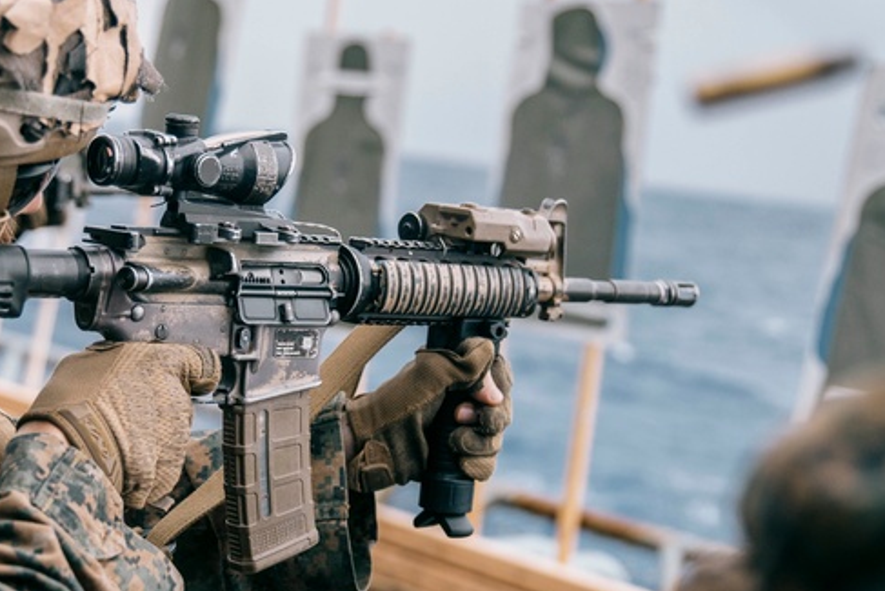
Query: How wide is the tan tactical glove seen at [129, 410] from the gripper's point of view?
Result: approx. 0.12 m
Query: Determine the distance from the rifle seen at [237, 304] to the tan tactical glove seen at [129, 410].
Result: approx. 0.22 m
